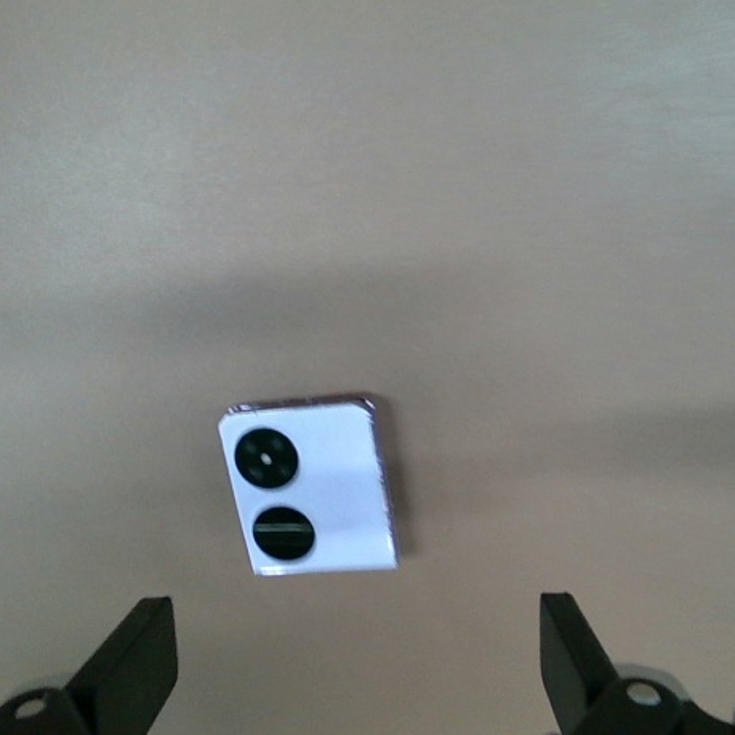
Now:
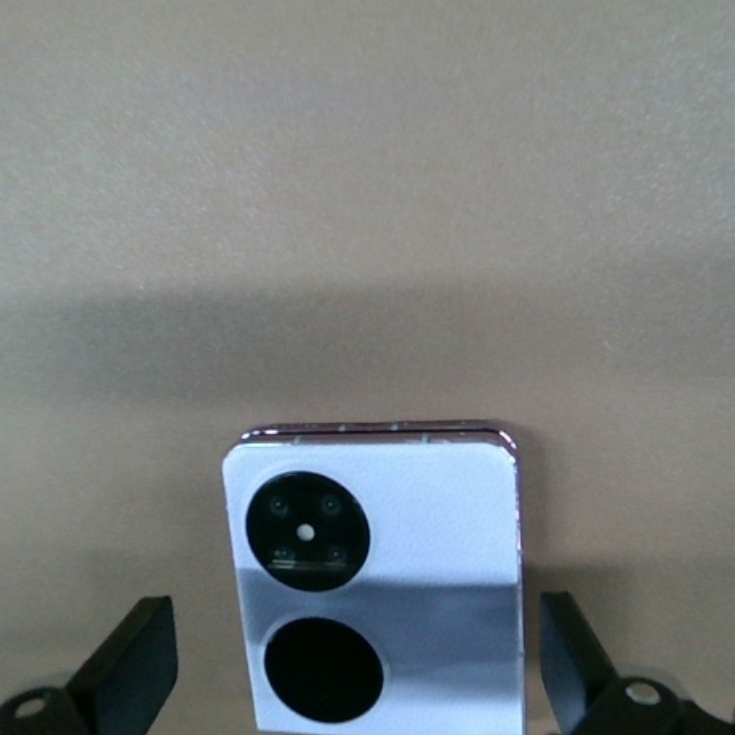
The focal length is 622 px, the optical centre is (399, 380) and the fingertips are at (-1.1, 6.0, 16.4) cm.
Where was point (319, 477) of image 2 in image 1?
[270, 430]
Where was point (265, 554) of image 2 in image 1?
[246, 473]
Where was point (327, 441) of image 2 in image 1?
[273, 409]
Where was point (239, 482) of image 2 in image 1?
[228, 435]
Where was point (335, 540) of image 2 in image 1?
[282, 462]
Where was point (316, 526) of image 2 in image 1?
[271, 455]
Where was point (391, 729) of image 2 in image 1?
[326, 558]
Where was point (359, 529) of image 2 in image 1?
[293, 455]
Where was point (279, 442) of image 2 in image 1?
[248, 412]
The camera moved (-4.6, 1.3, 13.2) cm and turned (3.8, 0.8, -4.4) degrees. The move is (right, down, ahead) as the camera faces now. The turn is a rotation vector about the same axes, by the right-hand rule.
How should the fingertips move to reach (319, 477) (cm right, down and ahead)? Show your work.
Same point in image 1: (270, 430)
Lens distortion: small
With the camera's turn undone = (270, 430) rotated by (-3.8, -0.8, 4.4) degrees = (255, 461)
Shift in x = 255 - 319 = -64 px
Pixels from centre = 255 - 399 = -144 px
Depth = (focal length × move right - pixels from centre × move ahead) / shift = (622 × (-4.6) - (-144) × 13.2) / (-64) = (-2861.2 - (-1900.8)) / (-64) = -960.4 / (-64) = 15.0 cm
Right of the camera = (x - centre x) × depth / focal length = (319 - 399) × 15.0 / 622 = -1.9 cm
Down from the camera = (y - centre y) × depth / focal length = (477 - 380) × 15.0 / 622 = 2.3 cm
From the fingertips = (right, down, depth) - fingertips = (-1.9, 2.3, 15.0) - (-1.1, 6.0, 16.4) = (-0.8, -3.7, -1.4) cm
Would the fingertips close on that exact spot? no
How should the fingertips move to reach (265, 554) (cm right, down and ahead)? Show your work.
Same point in image 1: (246, 473)
Lens distortion: small
With the camera's turn undone = (246, 473) rotated by (-3.8, -0.8, 4.4) degrees = (227, 503)
Shift in y = 503 - 554 = -51 px
Pixels from centre = 503 - 380 = 123 px
Depth = (focal length × move down - pixels from centre × move ahead) / shift = (622 × 1.3 - 123 × 13.2) / (-51) = (808.6 - 1623.6) / (-51) = -815 / (-51) = 16.0 cm
Right of the camera = (x - centre x) × depth / focal length = (265 - 399) × 16.0 / 622 = -3.4 cm
Down from the camera = (y - centre y) × depth / focal length = (554 - 380) × 16.0 / 622 = 4.5 cm
From the fingertips = (right, down, depth) - fingertips = (-3.4, 4.5, 16.0) - (-1.1, 6.0, 16.4) = (-2.3, -1.5, -0.4) cm
Would the fingertips close on that exact spot? maybe
